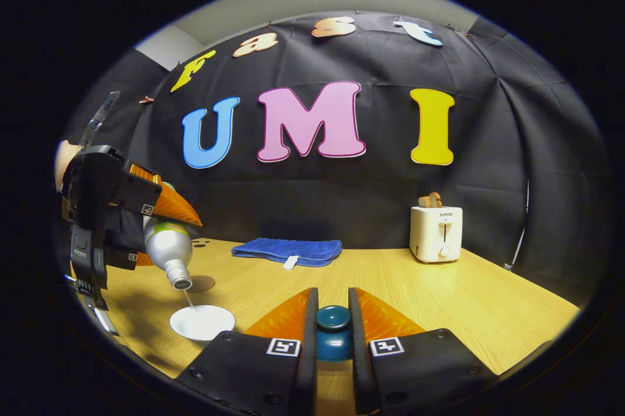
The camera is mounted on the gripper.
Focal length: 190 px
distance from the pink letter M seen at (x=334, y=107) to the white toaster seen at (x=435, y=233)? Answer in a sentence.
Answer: The straight-line distance between the pink letter M seen at (x=334, y=107) and the white toaster seen at (x=435, y=233) is 0.538 meters.
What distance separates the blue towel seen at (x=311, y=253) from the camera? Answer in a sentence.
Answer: From where the picture was taken, the blue towel seen at (x=311, y=253) is about 0.555 meters away.
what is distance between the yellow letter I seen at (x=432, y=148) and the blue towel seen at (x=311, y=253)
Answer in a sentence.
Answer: The segment joining the yellow letter I seen at (x=432, y=148) and the blue towel seen at (x=311, y=253) has a length of 0.553 meters.
